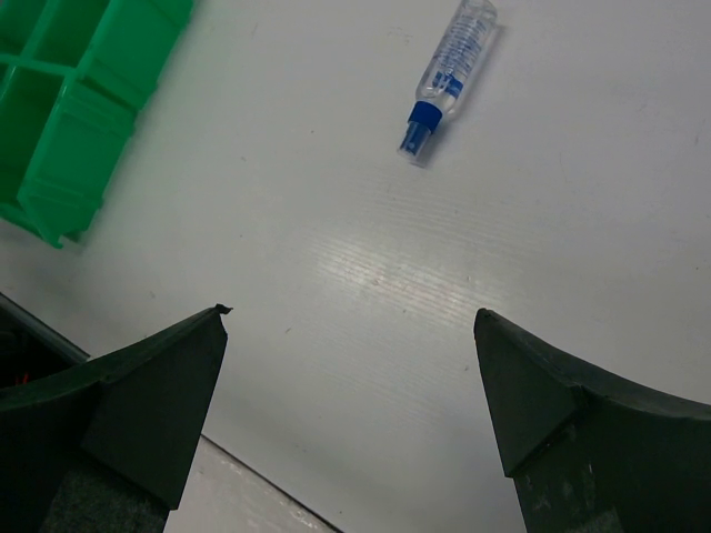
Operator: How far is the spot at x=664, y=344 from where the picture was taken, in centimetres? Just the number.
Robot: 25.1
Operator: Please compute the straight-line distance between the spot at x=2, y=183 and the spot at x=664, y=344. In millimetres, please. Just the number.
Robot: 652
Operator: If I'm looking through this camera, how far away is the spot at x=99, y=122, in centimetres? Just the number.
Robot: 46.3
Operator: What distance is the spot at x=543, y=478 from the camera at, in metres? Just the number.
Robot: 0.093
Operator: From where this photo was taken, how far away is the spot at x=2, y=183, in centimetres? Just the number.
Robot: 49.3
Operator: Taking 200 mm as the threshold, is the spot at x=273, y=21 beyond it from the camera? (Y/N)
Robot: Y
